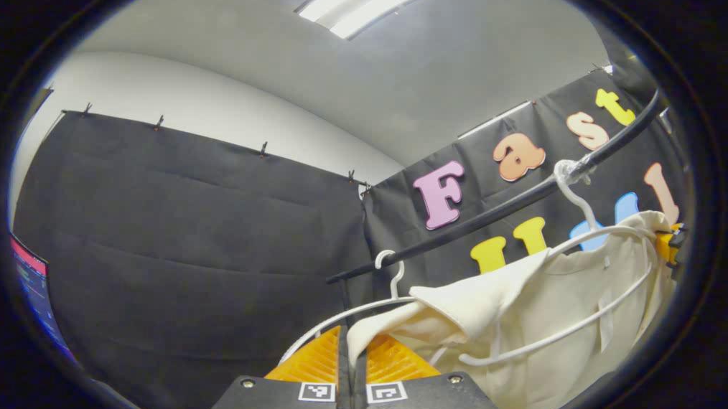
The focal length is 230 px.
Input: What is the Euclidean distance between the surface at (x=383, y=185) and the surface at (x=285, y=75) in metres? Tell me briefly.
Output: The straight-line distance between the surface at (x=383, y=185) and the surface at (x=285, y=75) is 1.59 m.
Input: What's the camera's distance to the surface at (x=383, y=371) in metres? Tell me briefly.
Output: The surface at (x=383, y=371) sits 0.08 m from the camera.
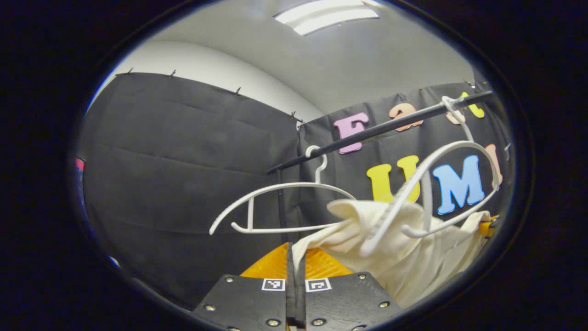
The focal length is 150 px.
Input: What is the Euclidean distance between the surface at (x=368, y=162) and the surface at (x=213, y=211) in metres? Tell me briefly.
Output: The straight-line distance between the surface at (x=368, y=162) and the surface at (x=213, y=211) is 0.94 m.
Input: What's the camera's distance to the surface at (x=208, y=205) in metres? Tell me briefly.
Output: The surface at (x=208, y=205) sits 0.61 m from the camera.
